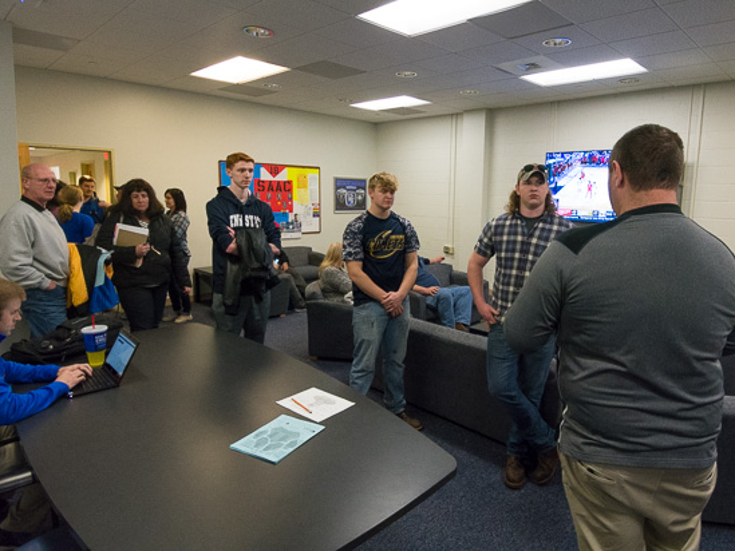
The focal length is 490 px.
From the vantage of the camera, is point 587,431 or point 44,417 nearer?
point 587,431

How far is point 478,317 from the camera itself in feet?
17.7

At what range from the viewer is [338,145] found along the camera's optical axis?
26.5 feet

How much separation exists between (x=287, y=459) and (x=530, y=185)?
1.70 meters

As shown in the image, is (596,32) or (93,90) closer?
(596,32)

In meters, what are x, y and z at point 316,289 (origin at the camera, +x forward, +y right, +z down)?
(4.50, -0.47, 0.13)

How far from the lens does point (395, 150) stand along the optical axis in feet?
28.0

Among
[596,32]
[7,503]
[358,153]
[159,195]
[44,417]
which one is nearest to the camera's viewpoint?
[44,417]

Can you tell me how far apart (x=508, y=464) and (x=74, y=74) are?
224 inches

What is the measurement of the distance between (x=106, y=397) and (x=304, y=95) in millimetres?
5328

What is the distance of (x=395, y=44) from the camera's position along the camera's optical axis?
411 centimetres

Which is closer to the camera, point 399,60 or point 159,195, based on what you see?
point 399,60

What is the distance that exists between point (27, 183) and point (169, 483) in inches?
86.8

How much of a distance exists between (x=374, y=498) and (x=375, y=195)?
1924 millimetres

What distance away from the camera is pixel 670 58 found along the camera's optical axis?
447cm

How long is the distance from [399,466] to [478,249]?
1.53 m

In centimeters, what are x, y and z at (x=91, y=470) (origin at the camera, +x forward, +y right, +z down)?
(127, -73, 51)

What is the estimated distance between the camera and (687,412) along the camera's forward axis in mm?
1150

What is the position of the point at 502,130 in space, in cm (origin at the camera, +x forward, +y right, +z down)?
(721, 199, -214)

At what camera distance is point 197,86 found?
18.9ft

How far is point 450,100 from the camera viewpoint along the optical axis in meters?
6.61

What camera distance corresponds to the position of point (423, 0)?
3.42m

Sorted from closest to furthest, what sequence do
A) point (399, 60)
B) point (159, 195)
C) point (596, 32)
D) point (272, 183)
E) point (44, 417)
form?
point (44, 417), point (596, 32), point (399, 60), point (159, 195), point (272, 183)
